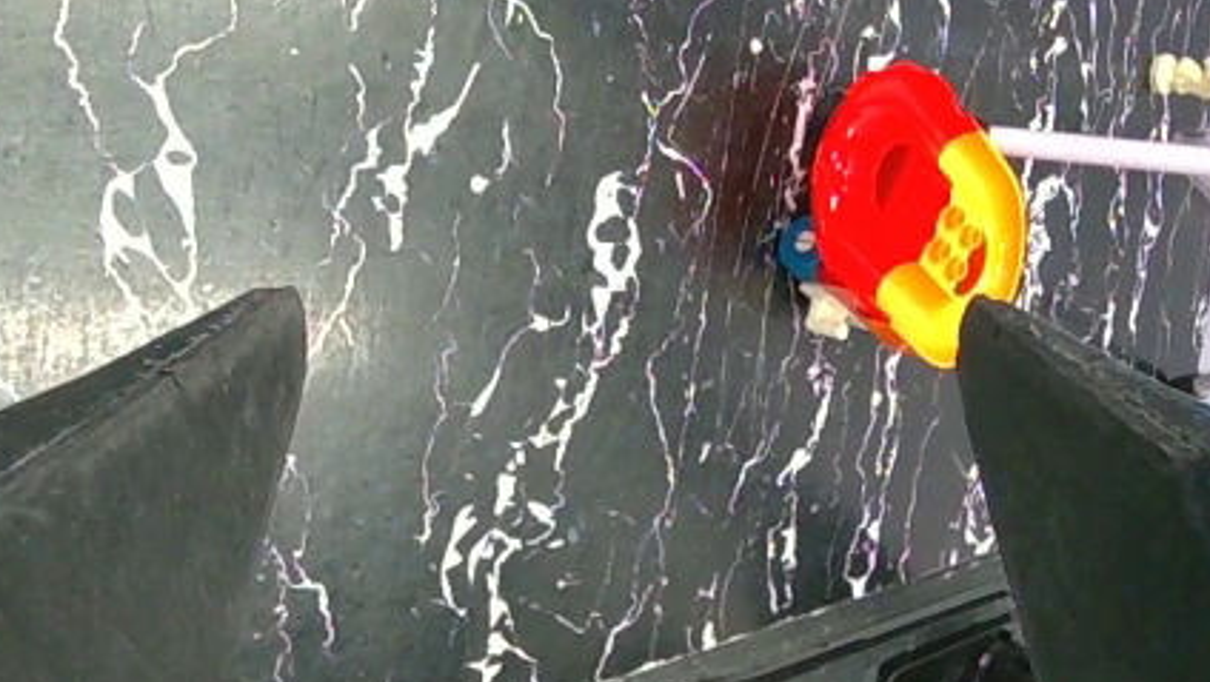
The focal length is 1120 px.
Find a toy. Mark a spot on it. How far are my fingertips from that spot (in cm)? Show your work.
Where the fingertips would meet: pixel (629, 320), depth: about 14.9 cm
Toy: pixel (917, 204), depth: about 44.9 cm
Ahead = object depth - fingertip depth = 44.9 - 14.9 = 30.0 cm
Right of the fingertips: about 11.2 cm
Down from the fingertips: about -1.0 cm
Total distance = sqrt(ahead^2 + right^2 + down^2) = sqrt(30.0^2 + 11.2^2 + (-1.0)^2) = 32.0 cm
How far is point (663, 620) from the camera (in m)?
0.46
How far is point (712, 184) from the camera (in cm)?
43.8
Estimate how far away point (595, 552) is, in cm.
42.5
